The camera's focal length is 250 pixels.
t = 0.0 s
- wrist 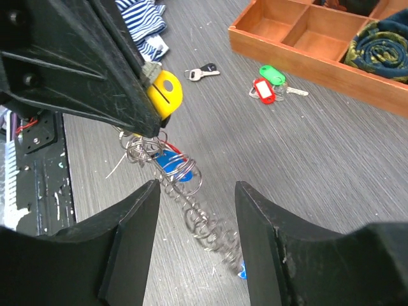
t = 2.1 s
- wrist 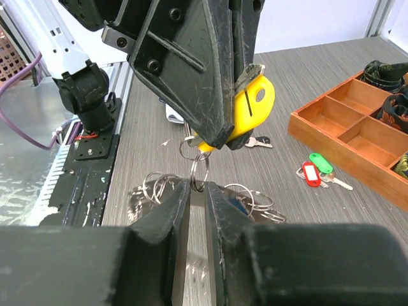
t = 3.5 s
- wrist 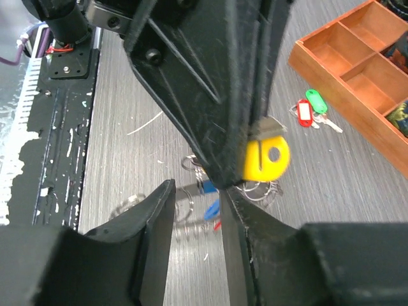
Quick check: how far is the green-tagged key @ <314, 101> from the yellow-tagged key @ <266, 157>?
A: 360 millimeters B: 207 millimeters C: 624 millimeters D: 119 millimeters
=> A
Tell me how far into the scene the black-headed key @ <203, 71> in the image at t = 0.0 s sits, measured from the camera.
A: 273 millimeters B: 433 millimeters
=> B
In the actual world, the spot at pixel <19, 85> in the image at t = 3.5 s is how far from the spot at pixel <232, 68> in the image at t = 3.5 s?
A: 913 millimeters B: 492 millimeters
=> B
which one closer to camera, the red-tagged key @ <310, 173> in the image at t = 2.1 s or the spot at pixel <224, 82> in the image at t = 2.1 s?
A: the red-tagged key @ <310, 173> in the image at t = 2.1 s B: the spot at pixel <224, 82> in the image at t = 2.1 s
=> B
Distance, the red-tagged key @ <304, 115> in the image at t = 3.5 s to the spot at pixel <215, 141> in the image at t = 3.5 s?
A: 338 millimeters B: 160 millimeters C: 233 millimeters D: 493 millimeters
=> A
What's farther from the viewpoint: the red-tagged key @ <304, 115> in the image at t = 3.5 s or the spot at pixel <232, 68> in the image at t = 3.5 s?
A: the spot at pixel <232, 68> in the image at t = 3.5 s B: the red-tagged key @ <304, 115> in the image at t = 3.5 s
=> B
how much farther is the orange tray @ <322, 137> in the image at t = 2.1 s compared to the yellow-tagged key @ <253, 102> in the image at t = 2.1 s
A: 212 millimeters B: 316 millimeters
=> B
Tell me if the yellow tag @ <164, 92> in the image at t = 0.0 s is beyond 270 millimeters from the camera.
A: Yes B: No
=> B
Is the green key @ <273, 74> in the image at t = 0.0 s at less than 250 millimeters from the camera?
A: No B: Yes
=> A
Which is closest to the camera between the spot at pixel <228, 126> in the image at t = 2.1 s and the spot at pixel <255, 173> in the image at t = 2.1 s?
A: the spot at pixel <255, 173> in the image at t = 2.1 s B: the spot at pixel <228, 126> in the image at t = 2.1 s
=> B
